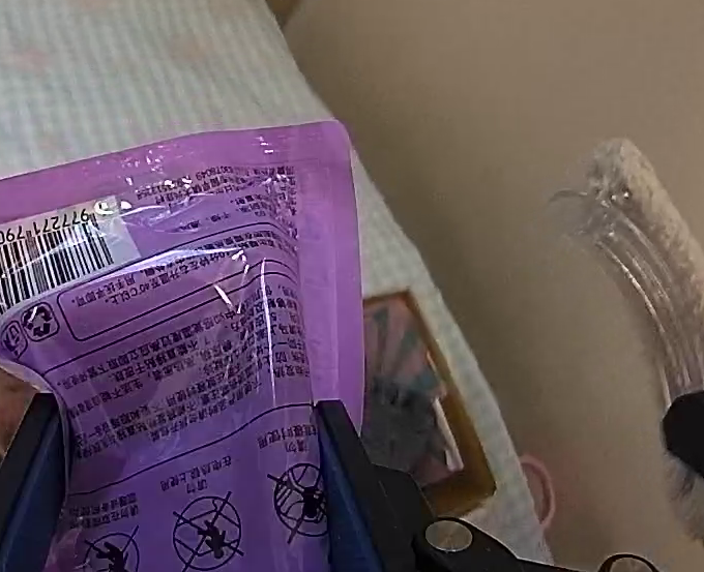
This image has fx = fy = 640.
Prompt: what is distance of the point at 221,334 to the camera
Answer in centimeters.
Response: 10.2 cm

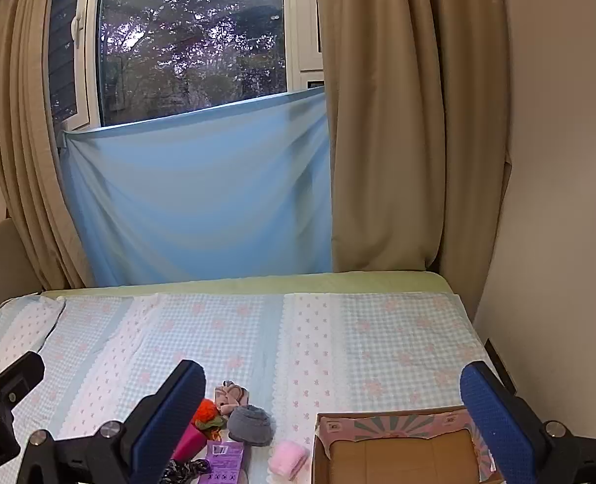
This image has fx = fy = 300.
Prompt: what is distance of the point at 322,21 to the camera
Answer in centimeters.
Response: 71.0 cm

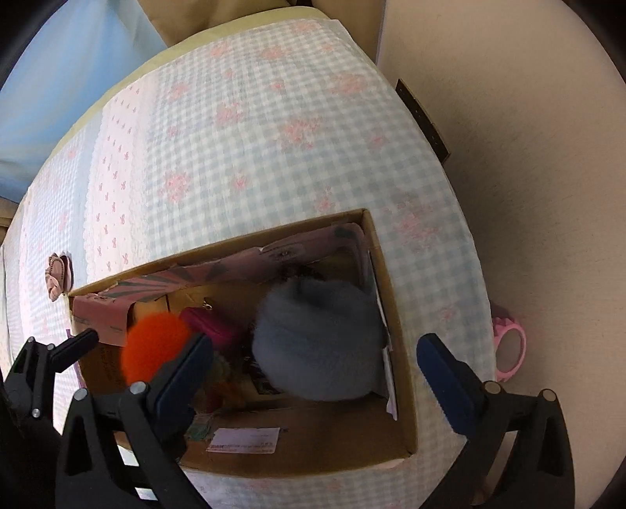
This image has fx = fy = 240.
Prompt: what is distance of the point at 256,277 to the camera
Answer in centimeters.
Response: 20.9 cm

